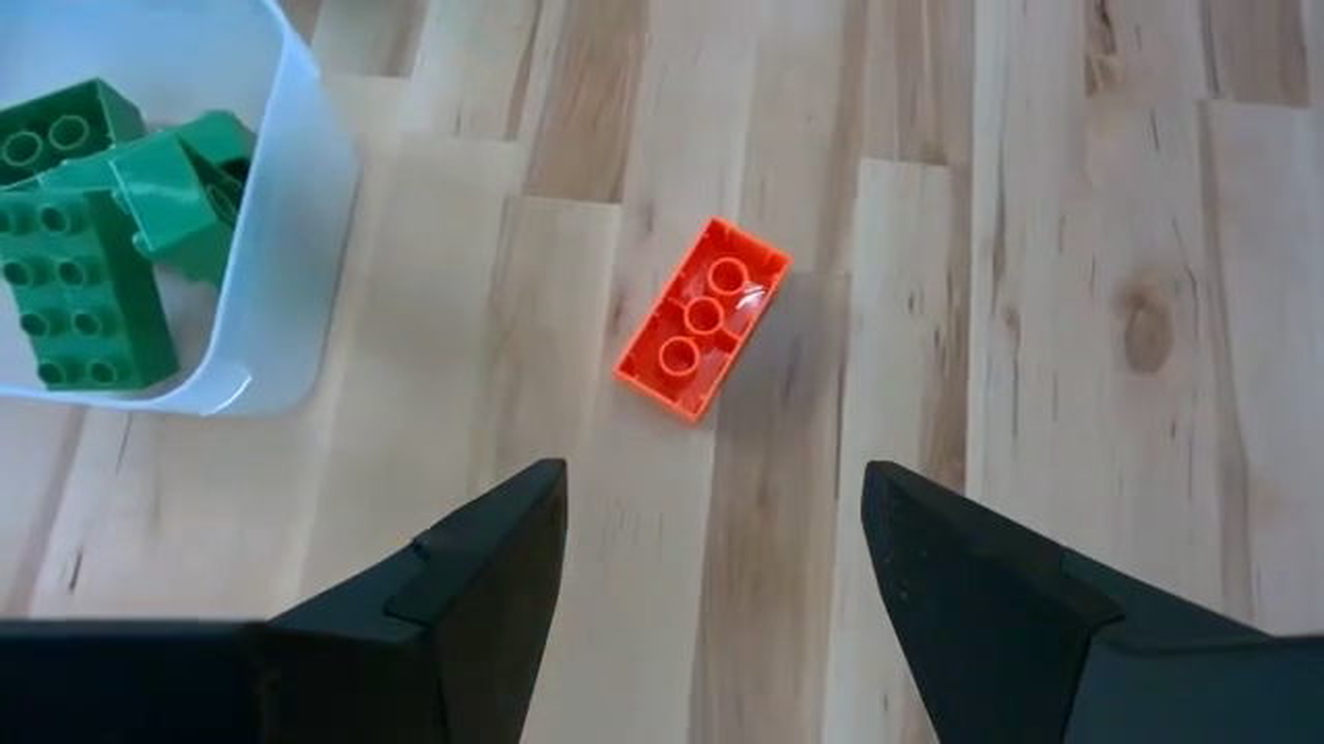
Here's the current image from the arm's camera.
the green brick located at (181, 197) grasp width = 32 mm
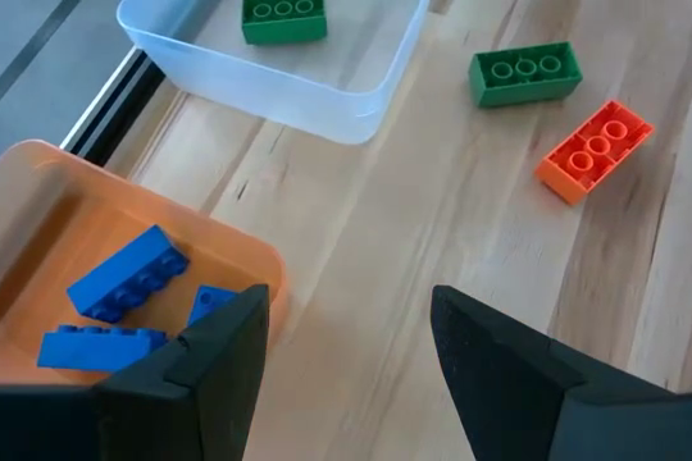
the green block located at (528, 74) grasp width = 37 mm
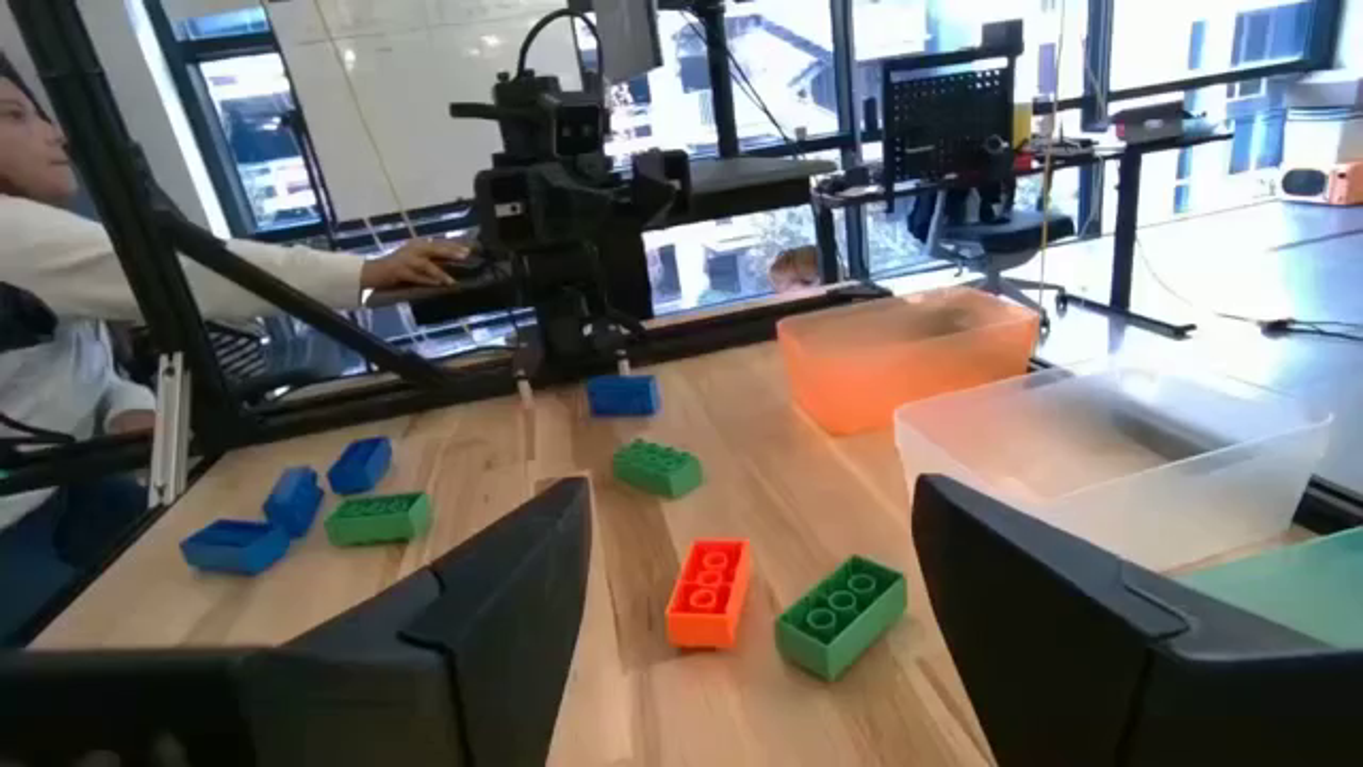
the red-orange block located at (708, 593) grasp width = 35 mm
